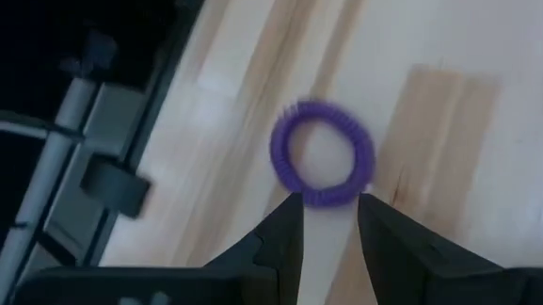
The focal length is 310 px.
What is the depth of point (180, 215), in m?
0.171
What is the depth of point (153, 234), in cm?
17.5
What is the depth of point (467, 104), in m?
0.126
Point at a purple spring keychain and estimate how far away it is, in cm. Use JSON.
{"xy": [311, 110], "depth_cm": 14.9}
